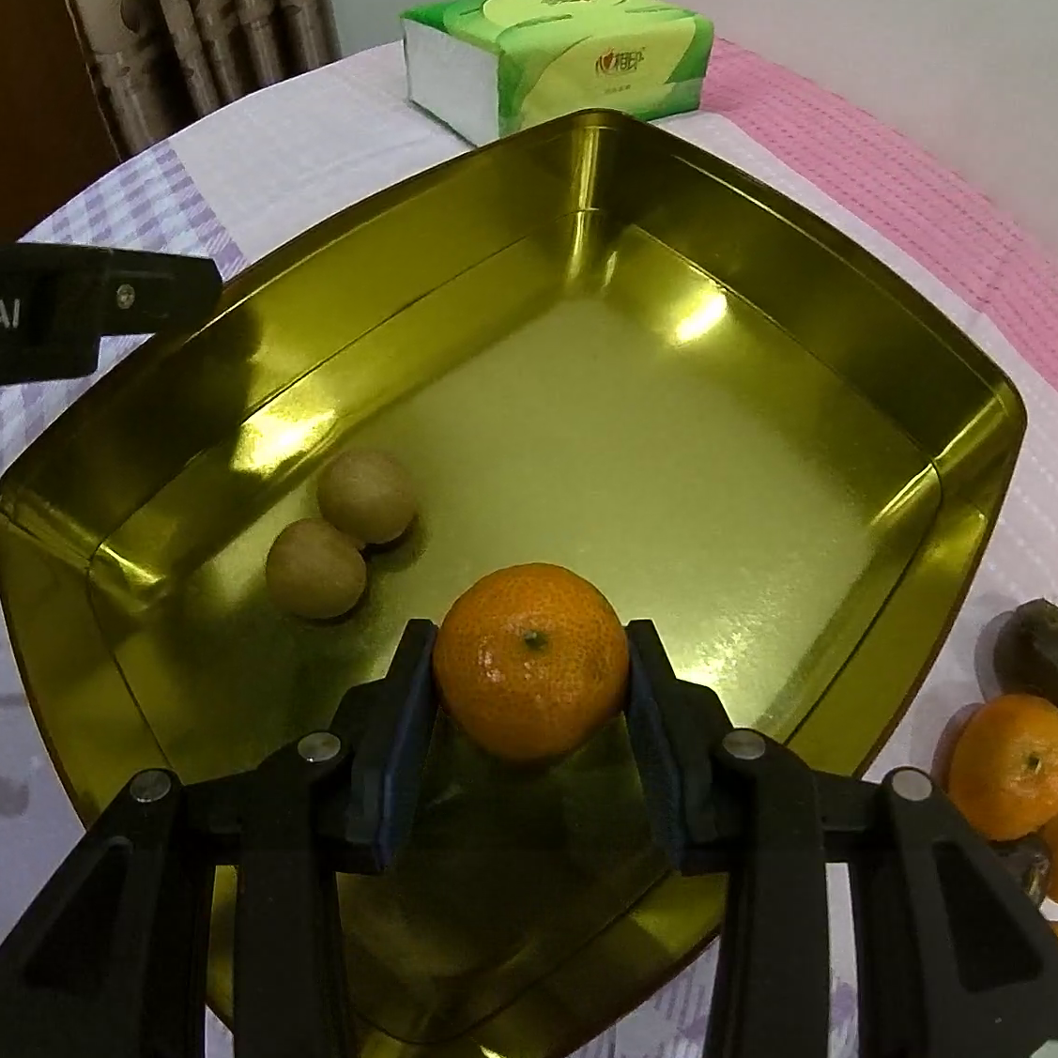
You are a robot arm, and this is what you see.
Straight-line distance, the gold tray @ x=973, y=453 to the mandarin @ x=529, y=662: 14.7 cm.
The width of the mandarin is 3.7 cm.
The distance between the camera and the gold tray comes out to 13.8 cm.
